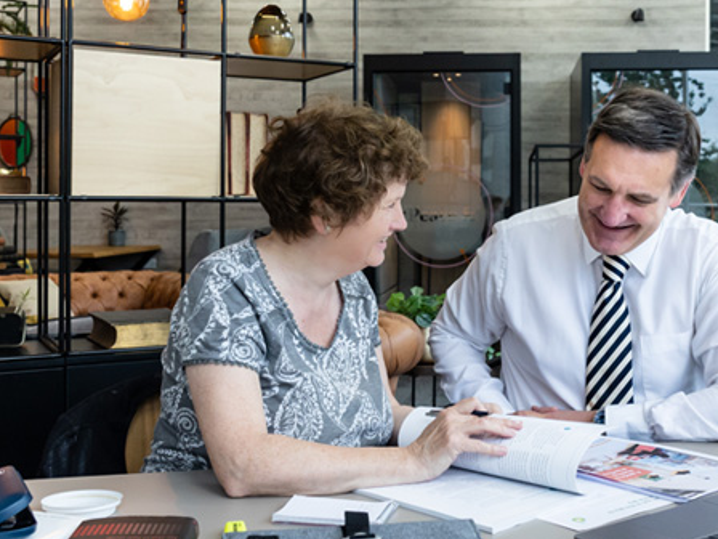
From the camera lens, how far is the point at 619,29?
855 centimetres

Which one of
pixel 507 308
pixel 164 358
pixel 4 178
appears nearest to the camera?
pixel 164 358

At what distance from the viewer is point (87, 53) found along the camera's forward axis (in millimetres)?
3082

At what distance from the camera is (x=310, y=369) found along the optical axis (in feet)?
5.54

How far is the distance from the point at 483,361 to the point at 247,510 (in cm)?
115

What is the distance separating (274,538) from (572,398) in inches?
49.9

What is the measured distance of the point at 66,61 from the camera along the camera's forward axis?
10.0 feet

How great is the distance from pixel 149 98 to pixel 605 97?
534 centimetres

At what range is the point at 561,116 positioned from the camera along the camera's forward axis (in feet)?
28.4

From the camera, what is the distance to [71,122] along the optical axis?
3.07 meters

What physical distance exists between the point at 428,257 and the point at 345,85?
203cm

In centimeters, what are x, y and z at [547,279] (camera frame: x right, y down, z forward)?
(45, 3, 225)

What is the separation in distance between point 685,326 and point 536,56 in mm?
6919

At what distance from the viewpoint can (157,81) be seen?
3.20 metres

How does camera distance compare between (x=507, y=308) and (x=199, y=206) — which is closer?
(x=507, y=308)

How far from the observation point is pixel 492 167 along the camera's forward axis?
7.84 m

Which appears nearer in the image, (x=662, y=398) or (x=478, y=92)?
(x=662, y=398)

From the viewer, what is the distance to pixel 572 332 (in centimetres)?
219

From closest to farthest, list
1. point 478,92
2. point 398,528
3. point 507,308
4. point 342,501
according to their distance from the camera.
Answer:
point 398,528 → point 342,501 → point 507,308 → point 478,92

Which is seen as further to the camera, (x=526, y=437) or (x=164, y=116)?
(x=164, y=116)

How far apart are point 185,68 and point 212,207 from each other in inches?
232

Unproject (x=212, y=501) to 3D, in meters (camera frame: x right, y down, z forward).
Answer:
(-0.22, 0.35, 1.42)

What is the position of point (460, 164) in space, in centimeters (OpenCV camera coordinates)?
(85, -88, 783)
